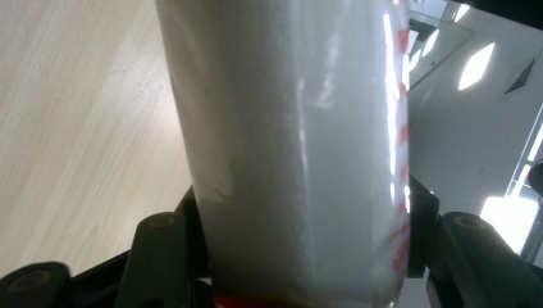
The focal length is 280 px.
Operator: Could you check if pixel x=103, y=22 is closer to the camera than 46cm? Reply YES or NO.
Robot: YES
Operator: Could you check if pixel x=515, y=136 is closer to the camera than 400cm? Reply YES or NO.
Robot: YES
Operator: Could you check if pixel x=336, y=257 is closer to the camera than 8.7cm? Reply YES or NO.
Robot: YES
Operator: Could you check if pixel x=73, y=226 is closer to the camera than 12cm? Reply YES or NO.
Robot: NO
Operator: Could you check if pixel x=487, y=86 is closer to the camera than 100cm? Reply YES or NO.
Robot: NO
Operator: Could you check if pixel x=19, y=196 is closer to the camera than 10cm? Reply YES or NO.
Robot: NO
